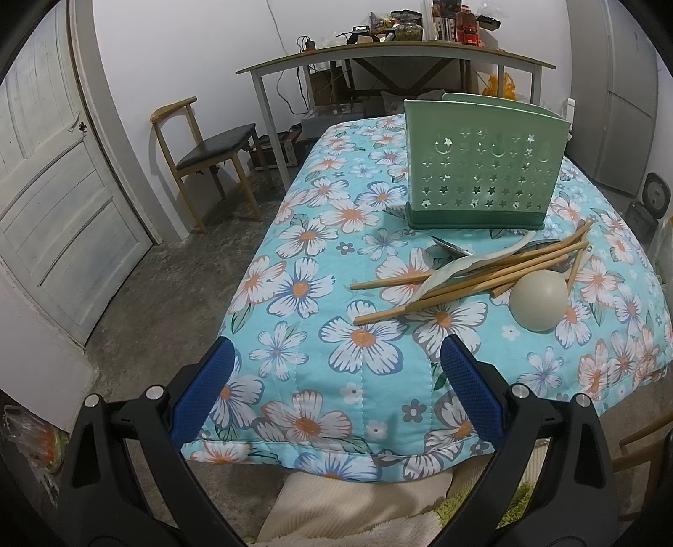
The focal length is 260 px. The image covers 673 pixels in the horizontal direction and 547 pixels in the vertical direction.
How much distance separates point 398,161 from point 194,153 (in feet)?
3.70

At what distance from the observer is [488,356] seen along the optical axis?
164 mm

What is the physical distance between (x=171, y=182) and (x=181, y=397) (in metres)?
1.46

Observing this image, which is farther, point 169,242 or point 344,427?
point 169,242

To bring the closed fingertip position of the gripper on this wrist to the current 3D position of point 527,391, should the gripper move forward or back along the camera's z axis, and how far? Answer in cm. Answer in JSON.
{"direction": "back", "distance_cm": 7.1}

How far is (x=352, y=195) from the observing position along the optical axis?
0.34 metres

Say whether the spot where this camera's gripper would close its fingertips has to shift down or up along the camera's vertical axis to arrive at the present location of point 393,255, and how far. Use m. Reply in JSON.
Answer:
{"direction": "up", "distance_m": 0.047}

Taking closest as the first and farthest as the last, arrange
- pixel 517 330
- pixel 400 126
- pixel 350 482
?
pixel 350 482
pixel 517 330
pixel 400 126

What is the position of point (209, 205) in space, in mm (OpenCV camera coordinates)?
(-802, -383, 1441)

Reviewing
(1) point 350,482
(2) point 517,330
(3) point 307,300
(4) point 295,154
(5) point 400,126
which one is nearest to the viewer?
(1) point 350,482

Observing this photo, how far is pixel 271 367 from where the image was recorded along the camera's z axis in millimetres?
192

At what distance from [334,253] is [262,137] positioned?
73.27 inches

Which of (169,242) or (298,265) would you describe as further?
(169,242)

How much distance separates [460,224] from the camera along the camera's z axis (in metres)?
0.27

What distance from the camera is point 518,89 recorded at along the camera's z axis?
4.300 ft

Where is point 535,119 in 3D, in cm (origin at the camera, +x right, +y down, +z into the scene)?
(19.2, -14.4, 16.4)

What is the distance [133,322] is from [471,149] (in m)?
1.35

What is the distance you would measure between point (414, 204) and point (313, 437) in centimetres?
24.8

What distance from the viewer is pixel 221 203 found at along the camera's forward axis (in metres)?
1.49

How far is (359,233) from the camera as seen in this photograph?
0.941ft

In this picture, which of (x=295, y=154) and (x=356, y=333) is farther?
(x=295, y=154)

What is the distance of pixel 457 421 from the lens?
0.15 meters

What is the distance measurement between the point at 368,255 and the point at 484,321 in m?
0.13

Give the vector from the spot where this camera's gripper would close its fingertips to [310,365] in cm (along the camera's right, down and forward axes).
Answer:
(-2.1, 4.1, 5.9)

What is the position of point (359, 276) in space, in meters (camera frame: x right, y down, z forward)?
(0.020, 0.009, 0.245)

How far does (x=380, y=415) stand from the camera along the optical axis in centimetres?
16.3

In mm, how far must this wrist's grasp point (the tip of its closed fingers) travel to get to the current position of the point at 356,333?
76
